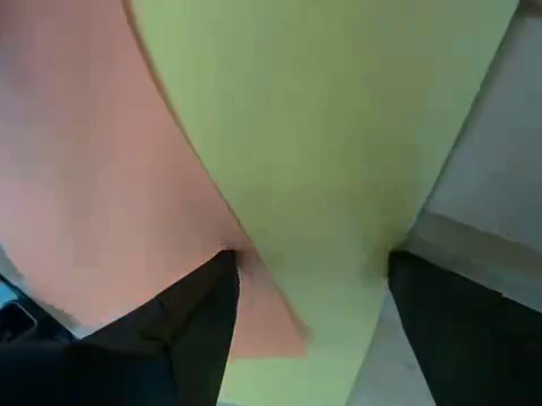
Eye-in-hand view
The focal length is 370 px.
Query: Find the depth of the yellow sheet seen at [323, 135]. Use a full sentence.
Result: From where the picture was taken, the yellow sheet seen at [323, 135] is about 0.081 m away.
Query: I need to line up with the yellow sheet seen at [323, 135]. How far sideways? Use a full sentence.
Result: To line the gripper up with the yellow sheet seen at [323, 135], it needs to move 0.003 m left.
